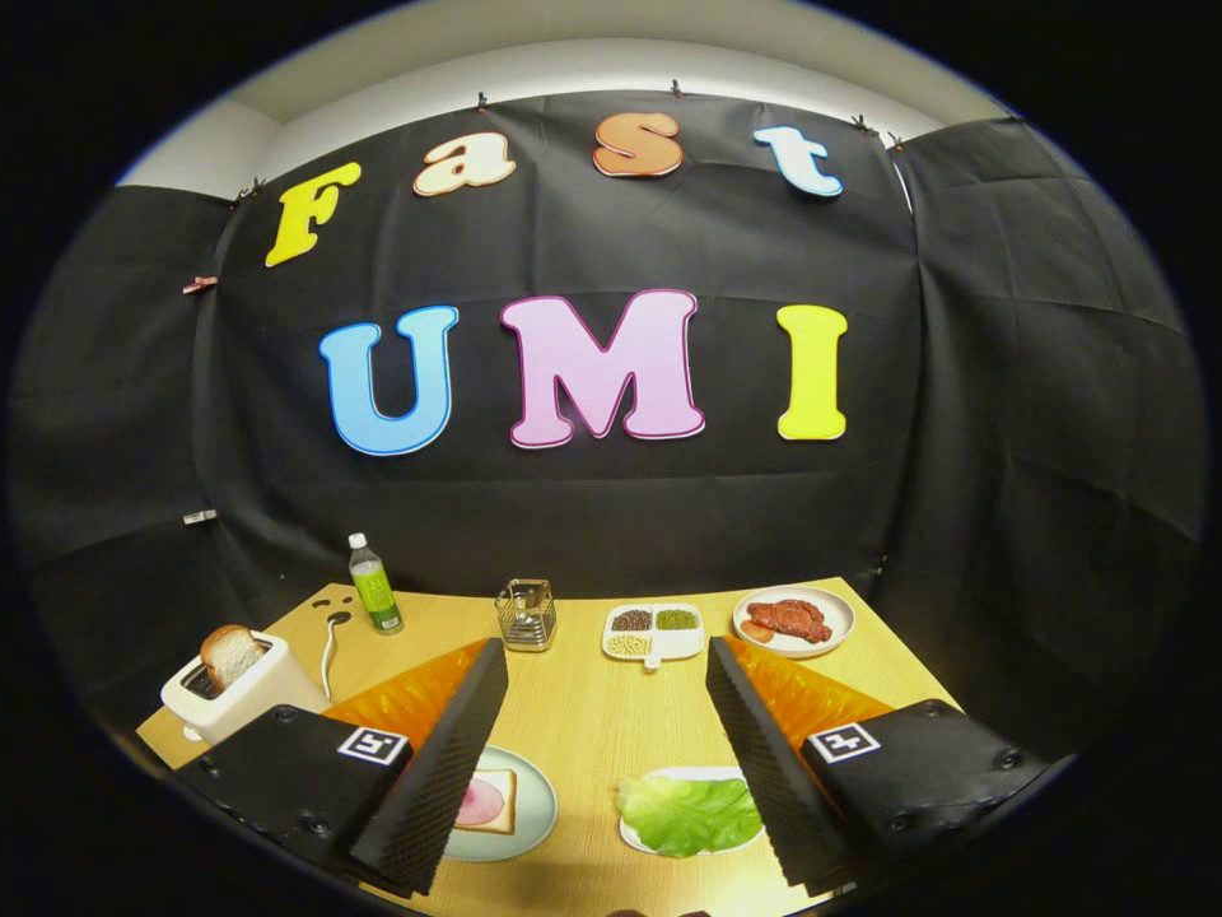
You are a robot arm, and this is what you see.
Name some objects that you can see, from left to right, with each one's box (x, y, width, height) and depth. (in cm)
green labeled plastic bottle: [349, 532, 55, 102]; 61.1 cm
purple letter M: [502, 289, 202, 159]; 72.9 cm
white divided tray: [601, 602, 105, 69]; 57.9 cm
white round plate: [732, 586, 123, 72]; 56.8 cm
reddish brown cooked meat: [747, 600, 85, 43]; 57.6 cm

